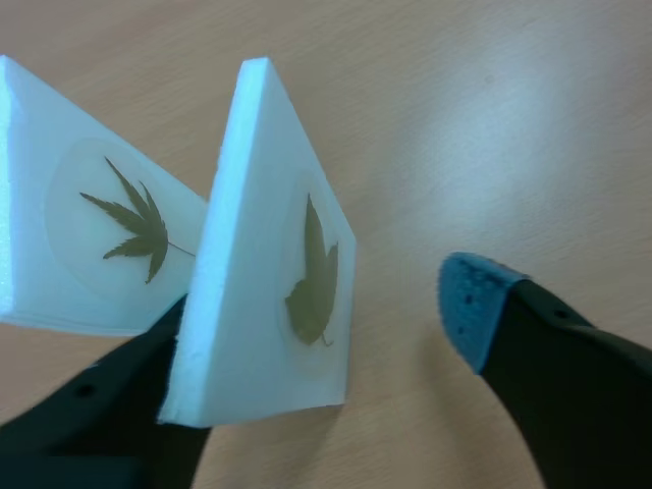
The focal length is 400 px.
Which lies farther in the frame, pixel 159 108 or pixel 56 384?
pixel 159 108

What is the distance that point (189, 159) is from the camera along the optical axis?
0.18m

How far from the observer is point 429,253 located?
0.15 m

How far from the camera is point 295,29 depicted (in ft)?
0.64

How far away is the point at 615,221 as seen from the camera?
140 millimetres

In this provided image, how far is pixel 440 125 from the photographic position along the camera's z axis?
0.16m

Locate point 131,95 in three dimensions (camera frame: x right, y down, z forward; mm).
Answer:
(-101, -81, 204)

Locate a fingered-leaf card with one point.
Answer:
[93, 234]

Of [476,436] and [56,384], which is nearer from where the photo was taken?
[476,436]

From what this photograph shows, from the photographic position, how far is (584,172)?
14.7cm

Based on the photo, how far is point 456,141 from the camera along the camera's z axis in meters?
0.16

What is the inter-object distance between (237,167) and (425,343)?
0.09 meters

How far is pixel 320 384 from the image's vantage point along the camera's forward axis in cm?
11.5

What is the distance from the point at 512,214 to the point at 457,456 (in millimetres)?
87

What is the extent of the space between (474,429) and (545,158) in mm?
102

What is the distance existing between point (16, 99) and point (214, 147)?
0.345ft

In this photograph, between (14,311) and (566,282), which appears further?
(566,282)

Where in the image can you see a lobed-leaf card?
[276, 234]

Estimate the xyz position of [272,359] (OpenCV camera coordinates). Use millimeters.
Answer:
(-12, 22, 84)
